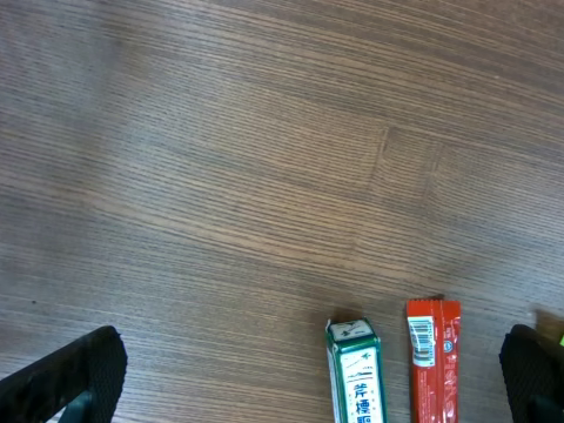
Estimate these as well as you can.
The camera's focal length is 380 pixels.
Q1. the depth at pixel (464, 250), in centimeters? Answer in JSON.
A1. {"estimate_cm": 24.3}

Q2. i need the depth for pixel (114, 223)
Give it in centimeters. Answer in JSON.
A2. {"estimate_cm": 23.7}

Q3. Looking at this photo, what's the depth of pixel (303, 320), in centimeters? Answer in JSON.
A3. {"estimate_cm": 24.6}

Q4. From this vantage point, how far off is pixel (347, 361), in centimeters? Answer in JSON.
A4. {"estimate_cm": 22.1}

